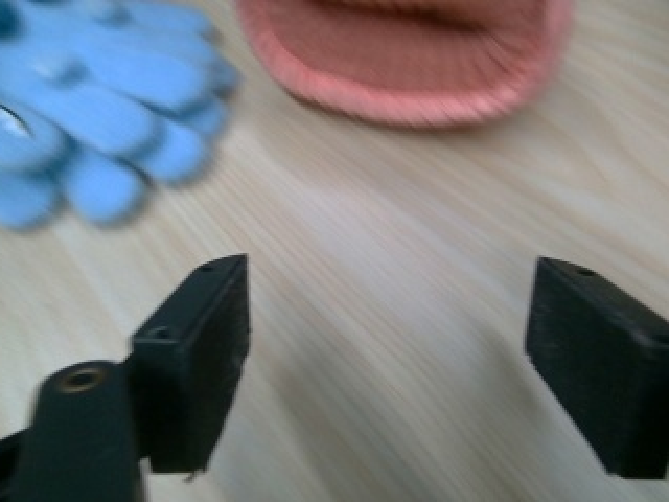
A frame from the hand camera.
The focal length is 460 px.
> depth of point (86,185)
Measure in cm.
Its depth is about 14 cm.
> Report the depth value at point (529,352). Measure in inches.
That's 4 in.
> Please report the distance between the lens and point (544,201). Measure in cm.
Depth: 13 cm.
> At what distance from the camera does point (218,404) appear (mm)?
The camera is 75 mm from point (218,404).
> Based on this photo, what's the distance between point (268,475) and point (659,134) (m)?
~0.15 m
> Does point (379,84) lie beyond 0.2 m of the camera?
No.
